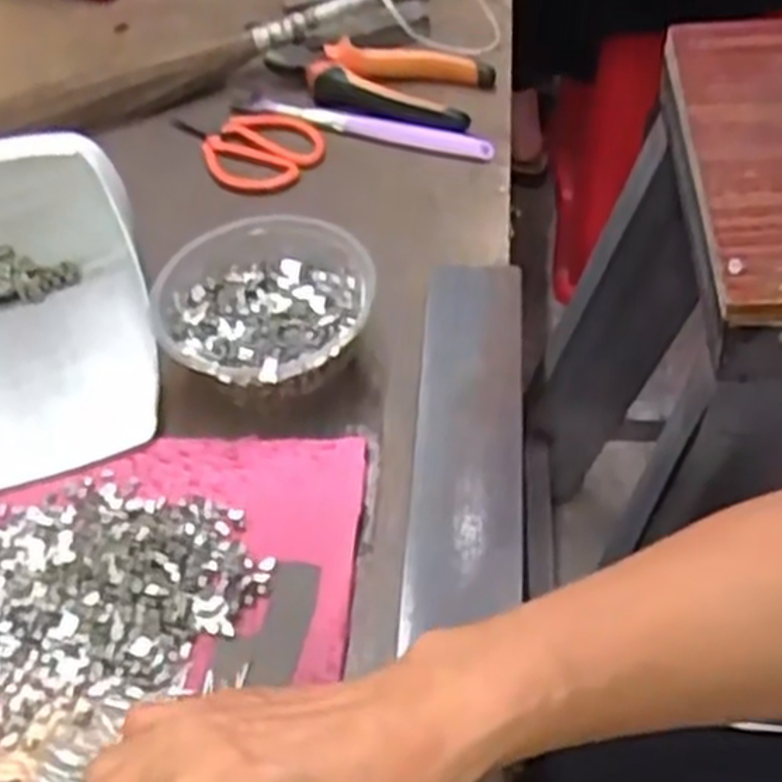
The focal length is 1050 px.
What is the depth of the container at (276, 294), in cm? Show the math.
Edge pixels: (151, 306), (372, 306)
True span across the line of sight ≈ 11.0 cm
Apparent span = 372 − 151 = 221 px
Distance from the camera = focal length × true span ÷ apparent span = 1050 × 11.0 ÷ 221 = 52.3 cm
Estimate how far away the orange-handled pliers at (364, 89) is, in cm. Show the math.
Edge pixels: (279, 49), (490, 88)
True span across the line of sight ≈ 14.1 cm
Apparent span = √((490 − 279)² + (88 − 49)²) = 215 px
Distance from the camera = focal length × true span ÷ apparent span = 1050 × 14.1 ÷ 215 = 68.9 cm
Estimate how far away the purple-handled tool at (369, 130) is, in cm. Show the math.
Edge pixels: (245, 104), (494, 152)
True span across the line of sight ≈ 16.1 cm
Apparent span = √((494 − 245)² + (152 − 104)²) = 254 px
Distance from the camera = focal length × true span ÷ apparent span = 1050 × 16.1 ÷ 254 = 66.6 cm
